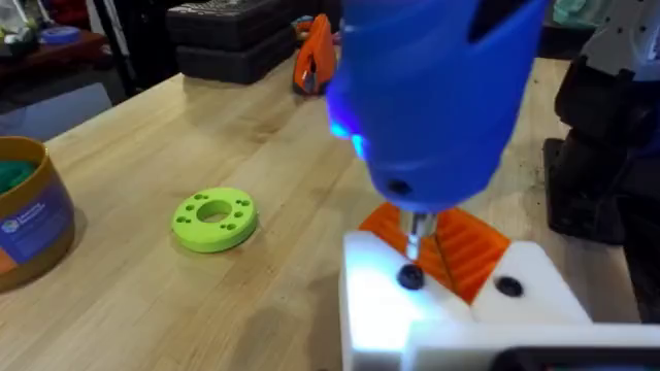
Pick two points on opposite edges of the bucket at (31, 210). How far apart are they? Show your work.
Physical span ≈ 13.4 cm
Edge pixels: (38, 141), (38, 276)
Span in pixels = 276 - 141 = 135 px
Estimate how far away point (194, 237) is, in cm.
37.6
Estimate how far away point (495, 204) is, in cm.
44.0
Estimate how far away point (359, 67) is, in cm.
8.1
